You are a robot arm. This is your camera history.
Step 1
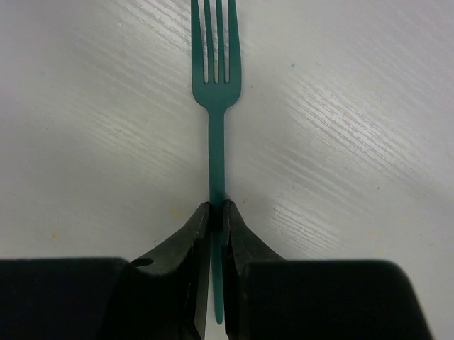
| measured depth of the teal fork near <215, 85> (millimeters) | 130 |
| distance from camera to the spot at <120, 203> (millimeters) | 150 |
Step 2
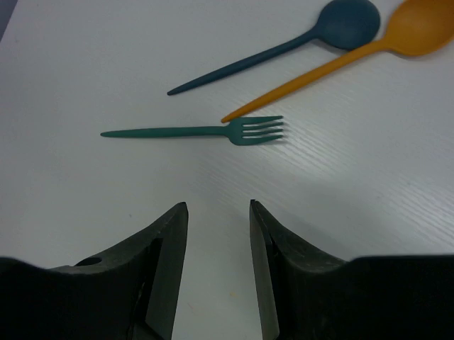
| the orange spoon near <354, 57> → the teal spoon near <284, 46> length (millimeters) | 53 |
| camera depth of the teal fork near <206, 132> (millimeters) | 236 |
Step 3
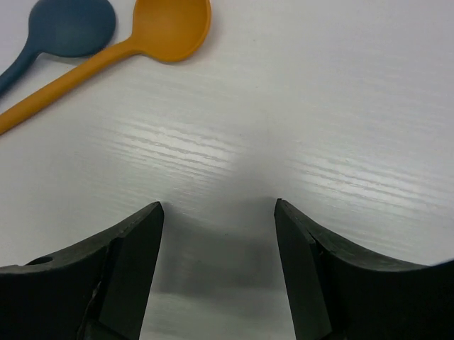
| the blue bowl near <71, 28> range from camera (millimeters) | 151 |
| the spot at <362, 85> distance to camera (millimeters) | 149 |
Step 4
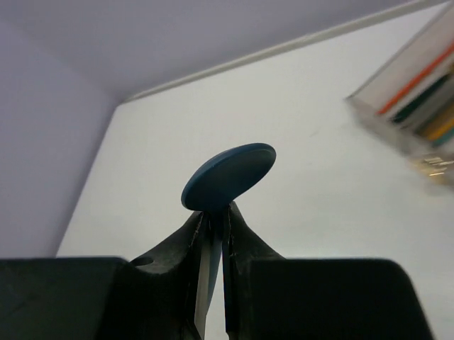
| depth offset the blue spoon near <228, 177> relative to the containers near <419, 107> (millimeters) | -216 |
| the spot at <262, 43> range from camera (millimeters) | 596 |
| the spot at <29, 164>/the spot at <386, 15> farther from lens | spot at <29, 164> |
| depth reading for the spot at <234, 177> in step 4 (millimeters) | 122 |
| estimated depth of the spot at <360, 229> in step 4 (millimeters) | 330 |
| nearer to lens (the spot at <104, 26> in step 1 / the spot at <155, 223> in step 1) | spot at <104, 26> in step 1 |
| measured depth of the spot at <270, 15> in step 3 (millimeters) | 152 |
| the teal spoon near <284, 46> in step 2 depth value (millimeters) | 217 |
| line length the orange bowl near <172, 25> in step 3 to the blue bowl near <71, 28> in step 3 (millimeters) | 56 |
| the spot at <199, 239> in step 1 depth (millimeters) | 93 |
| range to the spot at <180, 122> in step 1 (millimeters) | 137 |
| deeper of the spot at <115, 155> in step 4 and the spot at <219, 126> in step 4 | spot at <115, 155> in step 4 |
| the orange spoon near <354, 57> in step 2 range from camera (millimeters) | 200 |
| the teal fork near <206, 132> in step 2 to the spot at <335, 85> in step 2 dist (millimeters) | 108 |
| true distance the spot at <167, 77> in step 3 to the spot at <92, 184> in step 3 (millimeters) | 71 |
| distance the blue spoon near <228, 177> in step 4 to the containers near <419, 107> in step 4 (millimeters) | 327 |
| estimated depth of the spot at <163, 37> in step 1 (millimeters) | 125 |
